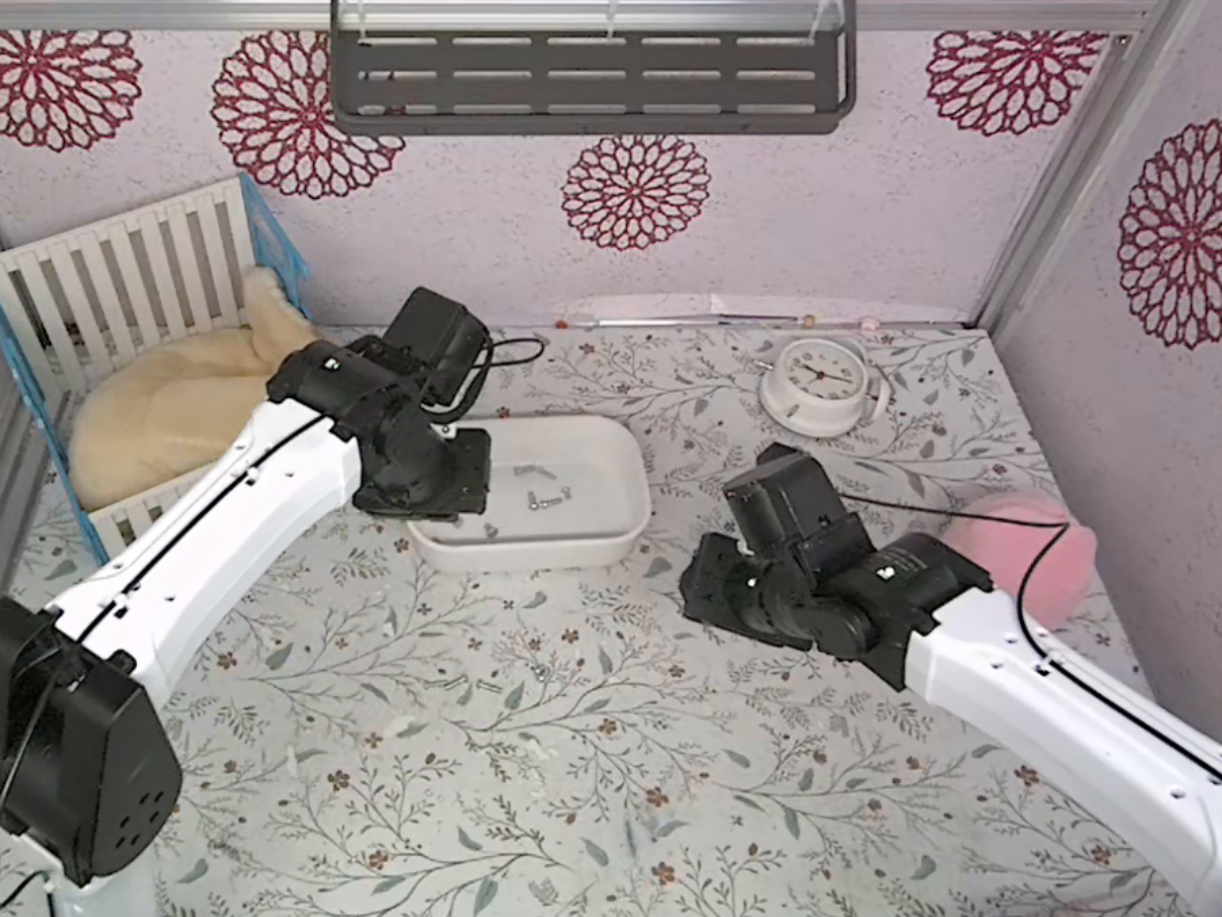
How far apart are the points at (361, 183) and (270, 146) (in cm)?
10.6
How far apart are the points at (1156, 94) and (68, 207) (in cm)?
112.6
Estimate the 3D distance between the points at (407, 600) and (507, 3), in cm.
57.9
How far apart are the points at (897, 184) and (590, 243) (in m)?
0.351
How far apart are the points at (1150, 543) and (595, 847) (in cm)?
63.5
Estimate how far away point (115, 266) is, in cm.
107.0
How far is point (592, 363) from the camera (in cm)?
121.1
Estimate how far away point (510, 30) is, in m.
0.964
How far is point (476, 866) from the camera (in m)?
0.848
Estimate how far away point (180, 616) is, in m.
0.488
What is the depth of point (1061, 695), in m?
0.500
